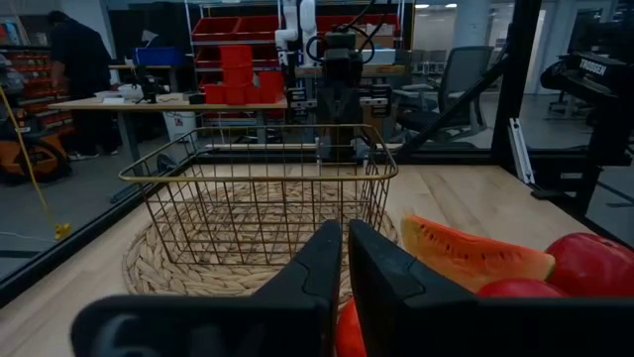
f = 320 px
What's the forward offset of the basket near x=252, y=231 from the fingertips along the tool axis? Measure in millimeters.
310 mm
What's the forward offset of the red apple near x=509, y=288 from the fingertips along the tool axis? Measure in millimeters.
109 mm
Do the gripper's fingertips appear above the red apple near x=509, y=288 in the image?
Yes
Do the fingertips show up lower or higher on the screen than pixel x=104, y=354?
Higher
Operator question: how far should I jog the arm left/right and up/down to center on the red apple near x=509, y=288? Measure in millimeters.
Right: 138 mm, down: 107 mm
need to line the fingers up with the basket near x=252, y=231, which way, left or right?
Left
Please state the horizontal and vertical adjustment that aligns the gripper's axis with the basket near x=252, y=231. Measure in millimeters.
Left: 107 mm, down: 168 mm
